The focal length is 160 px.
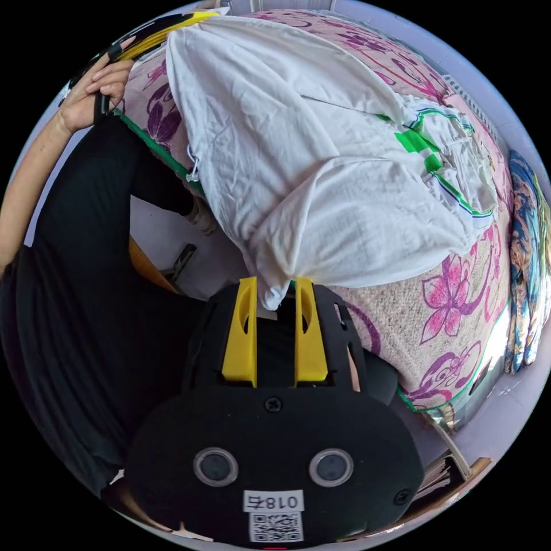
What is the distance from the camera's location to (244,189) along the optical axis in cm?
16.5

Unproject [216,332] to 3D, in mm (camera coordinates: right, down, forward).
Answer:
(-30, 26, 75)

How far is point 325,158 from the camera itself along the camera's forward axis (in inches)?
5.27

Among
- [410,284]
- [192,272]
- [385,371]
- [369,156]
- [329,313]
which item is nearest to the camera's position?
[329,313]

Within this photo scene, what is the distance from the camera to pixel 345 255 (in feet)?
0.51

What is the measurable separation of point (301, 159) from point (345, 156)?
47 mm

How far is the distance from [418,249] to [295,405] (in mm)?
199

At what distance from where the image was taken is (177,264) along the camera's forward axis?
28.63 inches

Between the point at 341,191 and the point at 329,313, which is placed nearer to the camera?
the point at 329,313

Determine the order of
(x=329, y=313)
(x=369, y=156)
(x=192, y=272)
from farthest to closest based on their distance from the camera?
(x=192, y=272)
(x=369, y=156)
(x=329, y=313)

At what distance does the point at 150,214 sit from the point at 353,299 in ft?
3.57

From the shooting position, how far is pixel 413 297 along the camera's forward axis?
158 millimetres

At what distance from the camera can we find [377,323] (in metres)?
0.18

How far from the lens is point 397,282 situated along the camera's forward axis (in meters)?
0.16

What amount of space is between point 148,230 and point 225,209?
0.90 metres

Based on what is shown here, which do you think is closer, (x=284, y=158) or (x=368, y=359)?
(x=284, y=158)

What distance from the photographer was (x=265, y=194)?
0.16 metres

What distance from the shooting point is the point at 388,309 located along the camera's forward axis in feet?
0.56

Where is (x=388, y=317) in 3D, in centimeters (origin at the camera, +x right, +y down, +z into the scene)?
(14.2, 4.7, 17.4)

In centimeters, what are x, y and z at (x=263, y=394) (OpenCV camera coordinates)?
(-0.5, 3.9, 4.7)

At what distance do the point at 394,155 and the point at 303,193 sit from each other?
131 millimetres

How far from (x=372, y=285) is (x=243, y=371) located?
0.527 feet

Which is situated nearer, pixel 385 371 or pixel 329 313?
pixel 329 313
